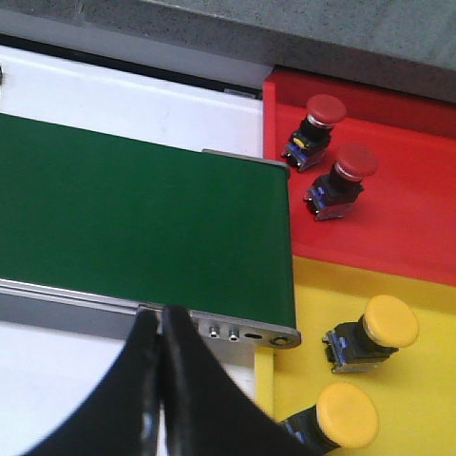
Prompt: Would tapping the yellow button @ x=347, y=415 from the right move it closer to the middle of the image?
Response: Yes

Prompt: Which of the red button @ x=326, y=108 or the yellow button @ x=347, y=415 survives longer if the picture is cropped downward from its top?
Response: The yellow button

Prompt: Does moving the red button @ x=326, y=108 to the image centre require decreasing its x-coordinate?
Response: Yes

Prompt: If the camera's view of one object were obstructed by the other after lining them up, which would be doing the obstructing, the red button @ x=326, y=108 or the yellow button @ x=347, y=415?
Response: The yellow button

